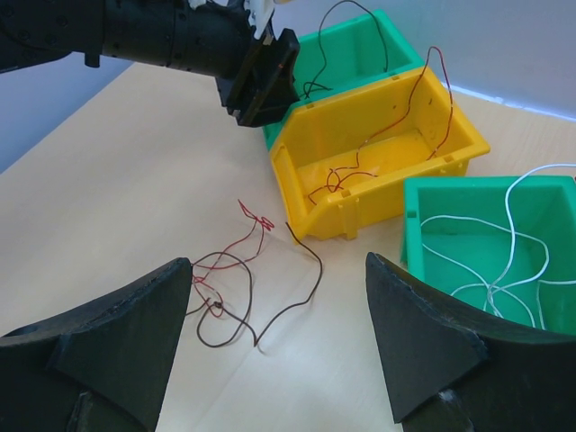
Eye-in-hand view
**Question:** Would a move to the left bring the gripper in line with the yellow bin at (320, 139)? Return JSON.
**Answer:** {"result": false}

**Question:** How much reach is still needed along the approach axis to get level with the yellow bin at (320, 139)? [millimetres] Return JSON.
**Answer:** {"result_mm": 231}

